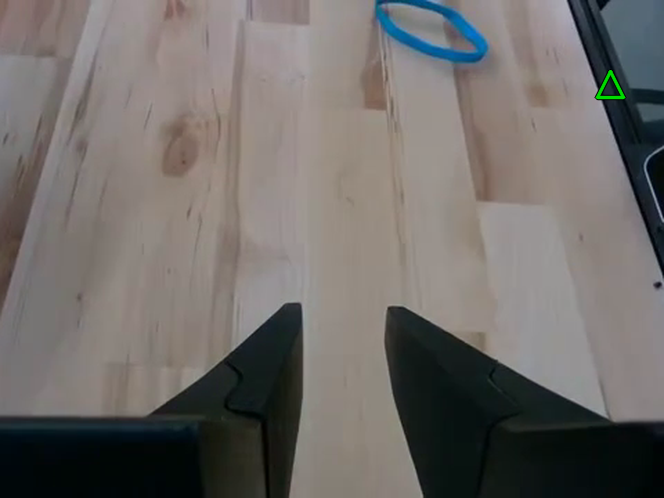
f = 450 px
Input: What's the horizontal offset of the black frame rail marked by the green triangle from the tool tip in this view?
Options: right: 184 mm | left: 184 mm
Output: right: 184 mm
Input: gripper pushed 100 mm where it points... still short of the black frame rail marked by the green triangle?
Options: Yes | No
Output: Yes
